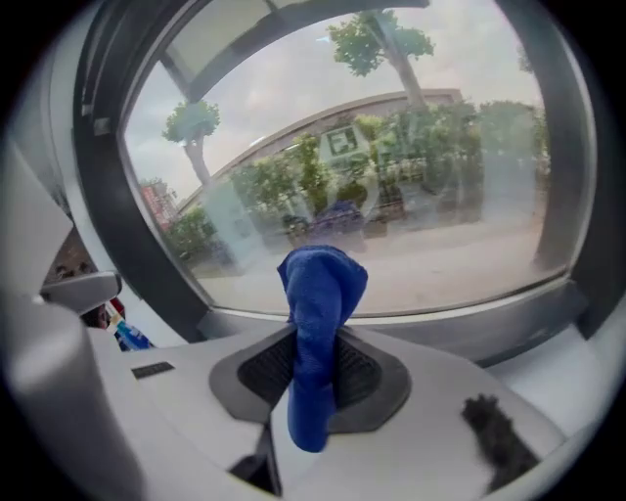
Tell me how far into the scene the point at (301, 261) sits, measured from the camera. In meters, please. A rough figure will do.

0.10 meters

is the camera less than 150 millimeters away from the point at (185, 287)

Nope

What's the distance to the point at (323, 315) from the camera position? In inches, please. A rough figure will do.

3 inches

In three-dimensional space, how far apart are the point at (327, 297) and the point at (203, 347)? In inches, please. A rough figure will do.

3 inches

